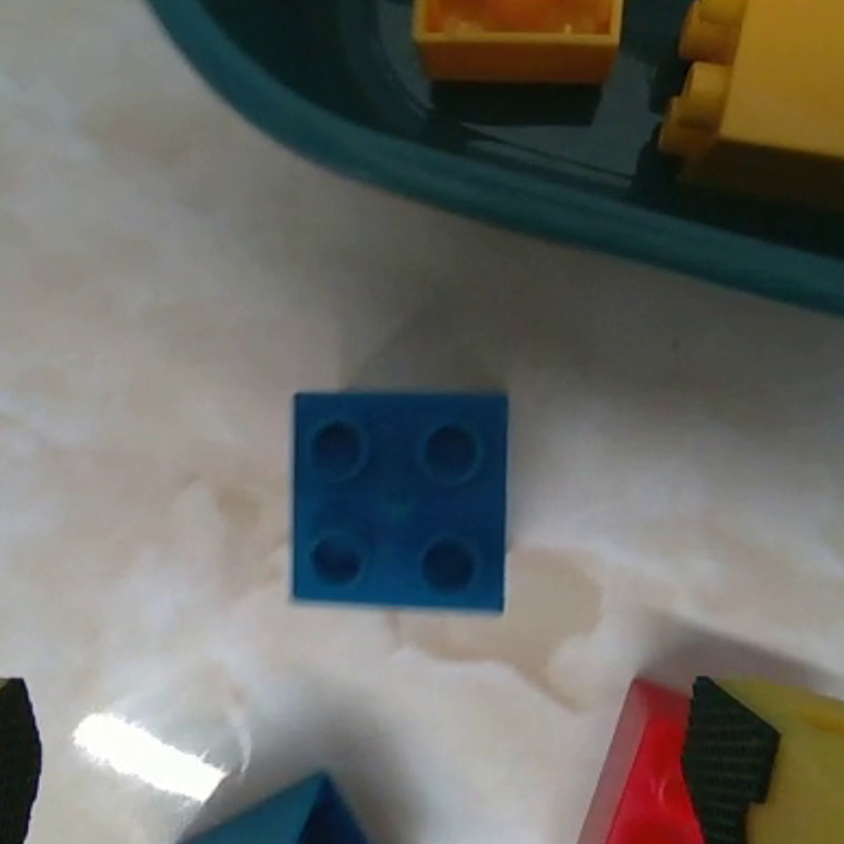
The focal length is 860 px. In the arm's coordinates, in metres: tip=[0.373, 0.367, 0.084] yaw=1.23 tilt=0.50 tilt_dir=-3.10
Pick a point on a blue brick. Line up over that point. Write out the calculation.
Blue brick: pixel (402, 500)
Going straight down, the gripper lands at: (432, 587)
Offset right in the picture ~ 0.000 m
Offset up in the picture ~ 0.020 m
Picture right, in the arm's axes = (cos(yaw), sin(yaw)) = (cos(1.23), sin(1.23)) = (0.334, 0.942)
Picture up, in the arm's axes = (-sin(yaw), cos(yaw)) = (-0.942, 0.334)
Move = offset right * picture right + offset up * picture up = 0.000 * (0.334, 0.942) + 0.020 * (-0.942, 0.334) = (-0.019, 0.007) m
Goal = tip + move = (0.373, 0.367) + (-0.019, 0.007) = (0.354, 0.374) m
Distance to move = sqrt((-0.019)**2 + 0.007**2) = 0.02025 m
Lined up already (within 0.02 m)? 0.02025 >= 0.02, so no
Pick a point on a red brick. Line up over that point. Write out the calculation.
Red brick: pixel (642, 825)
Going straight down, the gripper lands at: (432, 587)
Offset right in the picture ~ 0.035 m
Offset up in the picture ~ -0.034 m
Picture right, in the arm's axes = (cos(yaw), sin(yaw)) = (cos(1.23), sin(1.23)) = (0.334, 0.942)
Picture up, in the arm's axes = (-sin(yaw), cos(yaw)) = (-0.942, 0.334)
Move = offset right * picture right + offset up * picture up = 0.035 * (0.334, 0.942) + (-0.034) * (-0.942, 0.334) = (0.044, 0.022) m
Goal = tip + move = (0.373, 0.367) + (0.044, 0.022) = (0.417, 0.389) m
Distance to move = sqrt(0.044**2 + 0.022**2) = 0.049 m
Lined up already (within 0.02 m)? 0.049 >= 0.02, so no
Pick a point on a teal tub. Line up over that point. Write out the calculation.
Teal tub: pixel (533, 193)
Going straight down, the gripper lands at: (432, 587)
Offset right in the picture ~ 0.018 m
Offset up in the picture ~ 0.057 m
Picture right, in the arm's axes = (cos(yaw), sin(yaw)) = (cos(1.23), sin(1.23)) = (0.334, 0.942)
Picture up, in the arm's axes = (-sin(yaw), cos(yaw)) = (-0.942, 0.334)
Move = offset right * picture right + offset up * picture up = 0.018 * (0.334, 0.942) + 0.057 * (-0.942, 0.334) = (-0.048, 0.036) m
Goal = tip + move = (0.373, 0.367) + (-0.048, 0.036) = (0.325, 0.403) m
Distance to move = sqrt((-0.048)**2 + 0.036**2) = 0.060 m
Lined up already (within 0.02 m)? 0.060 >= 0.02, so no
